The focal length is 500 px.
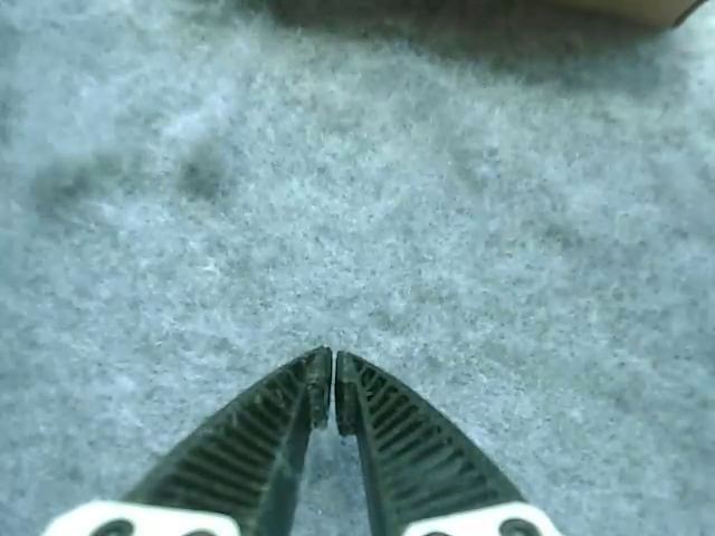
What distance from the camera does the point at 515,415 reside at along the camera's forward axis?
0.14 m

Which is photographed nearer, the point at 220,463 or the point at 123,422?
the point at 220,463

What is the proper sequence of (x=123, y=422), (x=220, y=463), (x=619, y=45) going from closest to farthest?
(x=220, y=463) → (x=123, y=422) → (x=619, y=45)

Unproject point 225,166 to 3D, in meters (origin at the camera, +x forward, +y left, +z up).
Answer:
(0.141, 0.040, 0.028)

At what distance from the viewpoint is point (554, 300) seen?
0.14 meters

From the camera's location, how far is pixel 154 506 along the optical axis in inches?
3.05

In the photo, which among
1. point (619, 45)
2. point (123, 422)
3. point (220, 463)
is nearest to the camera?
point (220, 463)

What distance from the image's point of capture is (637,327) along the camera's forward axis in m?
0.14

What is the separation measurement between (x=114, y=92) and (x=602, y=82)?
14.1 centimetres

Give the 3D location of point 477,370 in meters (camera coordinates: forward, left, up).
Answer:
(0.137, -0.029, -0.028)

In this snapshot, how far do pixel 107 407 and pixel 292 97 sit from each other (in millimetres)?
97

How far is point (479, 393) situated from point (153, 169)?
0.11 m

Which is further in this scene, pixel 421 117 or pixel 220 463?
pixel 421 117

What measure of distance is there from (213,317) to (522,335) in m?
0.08

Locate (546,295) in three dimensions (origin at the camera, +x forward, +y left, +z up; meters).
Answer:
(0.141, -0.049, -0.007)

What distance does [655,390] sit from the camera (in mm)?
139

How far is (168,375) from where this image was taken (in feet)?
0.44

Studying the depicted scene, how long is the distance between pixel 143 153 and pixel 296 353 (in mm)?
70

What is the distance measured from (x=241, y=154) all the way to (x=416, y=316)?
0.07m

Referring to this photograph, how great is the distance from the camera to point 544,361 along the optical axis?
0.14m

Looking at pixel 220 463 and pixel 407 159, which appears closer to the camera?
pixel 220 463

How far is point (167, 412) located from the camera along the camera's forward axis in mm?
132

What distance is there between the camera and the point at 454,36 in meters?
0.15
